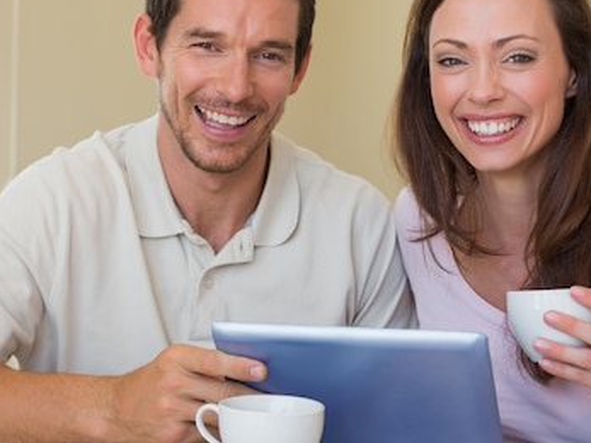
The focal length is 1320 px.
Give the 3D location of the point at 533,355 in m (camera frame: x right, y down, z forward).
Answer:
(0.25, 0.14, 1.37)

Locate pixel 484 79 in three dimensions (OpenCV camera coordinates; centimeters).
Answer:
(25, -19, 173)

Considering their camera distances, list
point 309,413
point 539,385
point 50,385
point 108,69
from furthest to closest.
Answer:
point 108,69 → point 539,385 → point 50,385 → point 309,413

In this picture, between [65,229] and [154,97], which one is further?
[154,97]

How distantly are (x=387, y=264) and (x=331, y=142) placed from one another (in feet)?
6.75

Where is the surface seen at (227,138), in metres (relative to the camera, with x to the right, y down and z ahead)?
(-0.09, -0.11, 1.79)

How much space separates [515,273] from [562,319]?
1.61 feet

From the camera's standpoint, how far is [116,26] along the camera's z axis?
3.37 meters

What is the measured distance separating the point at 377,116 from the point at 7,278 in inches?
88.7

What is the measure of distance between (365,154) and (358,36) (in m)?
0.35

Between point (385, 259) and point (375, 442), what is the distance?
56 cm

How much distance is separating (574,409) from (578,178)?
31 centimetres

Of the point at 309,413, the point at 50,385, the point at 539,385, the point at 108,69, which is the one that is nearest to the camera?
the point at 309,413

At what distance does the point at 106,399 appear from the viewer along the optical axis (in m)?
1.39

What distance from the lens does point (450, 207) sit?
1.88 m

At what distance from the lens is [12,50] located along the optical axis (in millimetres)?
3174

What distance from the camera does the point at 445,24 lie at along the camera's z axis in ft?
5.88

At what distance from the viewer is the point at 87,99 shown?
10.9 feet

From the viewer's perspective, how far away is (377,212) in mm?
1919

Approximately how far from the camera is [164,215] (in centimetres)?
181

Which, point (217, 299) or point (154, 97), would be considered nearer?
point (217, 299)

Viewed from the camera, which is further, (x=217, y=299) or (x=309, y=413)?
(x=217, y=299)

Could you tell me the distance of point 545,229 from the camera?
1771mm
